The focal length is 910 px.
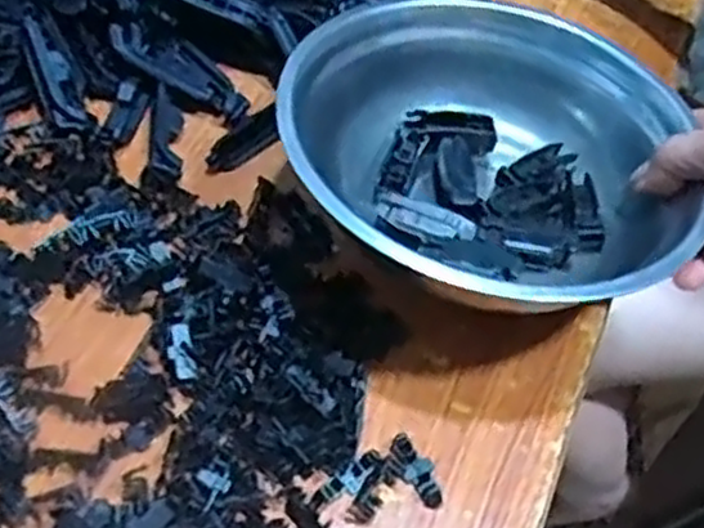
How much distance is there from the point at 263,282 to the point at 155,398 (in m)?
0.073

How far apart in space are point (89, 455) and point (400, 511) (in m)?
0.136

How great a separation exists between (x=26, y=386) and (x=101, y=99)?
0.622ft

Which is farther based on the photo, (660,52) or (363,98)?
(660,52)

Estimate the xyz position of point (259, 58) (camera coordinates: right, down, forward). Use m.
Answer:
(-0.055, -0.121, 0.538)

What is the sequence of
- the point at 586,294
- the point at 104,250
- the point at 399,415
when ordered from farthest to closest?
1. the point at 104,250
2. the point at 399,415
3. the point at 586,294

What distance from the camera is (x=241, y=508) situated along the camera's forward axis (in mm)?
373

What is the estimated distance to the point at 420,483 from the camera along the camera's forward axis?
391 mm

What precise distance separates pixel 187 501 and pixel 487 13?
0.969 feet

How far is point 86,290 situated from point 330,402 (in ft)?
0.445

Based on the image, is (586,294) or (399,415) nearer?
(586,294)

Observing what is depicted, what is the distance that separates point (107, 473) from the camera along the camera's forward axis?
1.281ft

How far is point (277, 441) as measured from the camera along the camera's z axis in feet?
1.287

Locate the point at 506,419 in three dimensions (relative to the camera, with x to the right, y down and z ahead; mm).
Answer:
(71, 71, 414)

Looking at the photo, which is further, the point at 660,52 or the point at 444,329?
the point at 660,52

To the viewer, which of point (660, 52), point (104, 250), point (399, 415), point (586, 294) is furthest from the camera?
point (660, 52)

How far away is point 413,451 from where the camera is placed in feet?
1.308

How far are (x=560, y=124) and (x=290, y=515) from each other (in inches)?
9.84

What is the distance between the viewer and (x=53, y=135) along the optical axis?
50.4 cm

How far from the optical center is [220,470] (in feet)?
1.234

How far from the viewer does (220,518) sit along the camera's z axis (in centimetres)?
36.9

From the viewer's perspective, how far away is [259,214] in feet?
1.581

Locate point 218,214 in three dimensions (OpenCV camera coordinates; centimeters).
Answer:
(-6.9, -2.6, 47.2)
